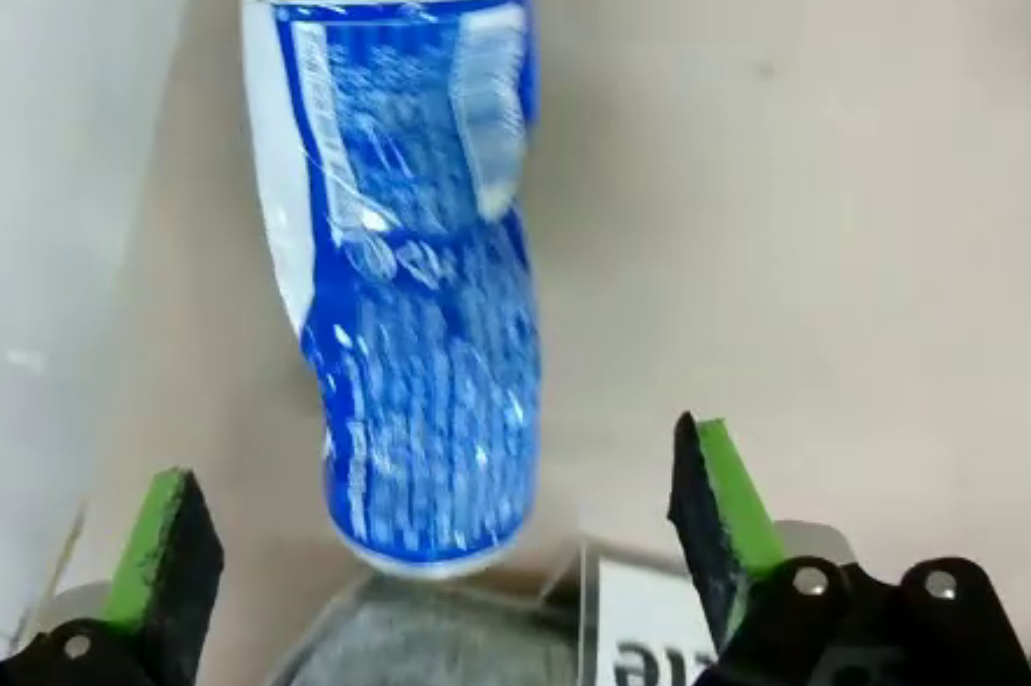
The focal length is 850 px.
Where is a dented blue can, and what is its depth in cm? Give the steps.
Position in the image: (404, 288)
Opposite edges: (266, 240), (522, 238)
Span in the image = sqrt((522 - 266)^2 + (240 - 238)^2) = 256 px
Real span: about 4.9 cm
Depth = focal length * real span / span in the image = 850 * 4.9 / 256 = 16.3 cm
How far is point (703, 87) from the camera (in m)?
0.188
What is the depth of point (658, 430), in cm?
23.1
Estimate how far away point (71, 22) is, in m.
1.041
